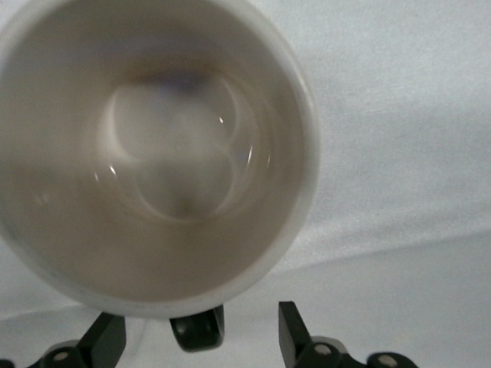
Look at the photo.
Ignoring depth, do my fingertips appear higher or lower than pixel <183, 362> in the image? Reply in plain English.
In the image, the fingertips appear higher than pixel <183, 362>.
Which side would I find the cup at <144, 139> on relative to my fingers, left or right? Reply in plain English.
It's left for the cup at <144, 139>.
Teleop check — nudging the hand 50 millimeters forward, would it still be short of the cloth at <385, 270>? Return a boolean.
false
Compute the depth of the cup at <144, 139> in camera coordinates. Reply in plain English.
Estimated at 167 millimeters.
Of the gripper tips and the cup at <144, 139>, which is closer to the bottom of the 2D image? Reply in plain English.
The gripper tips are nearer the bottom of the 2D image than the cup at <144, 139>.
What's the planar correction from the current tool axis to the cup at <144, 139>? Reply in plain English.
It's 30 millimeters left and 86 millimeters up in the gripper's frame.
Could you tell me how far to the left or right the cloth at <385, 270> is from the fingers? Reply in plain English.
My estimate is 105 millimeters right.
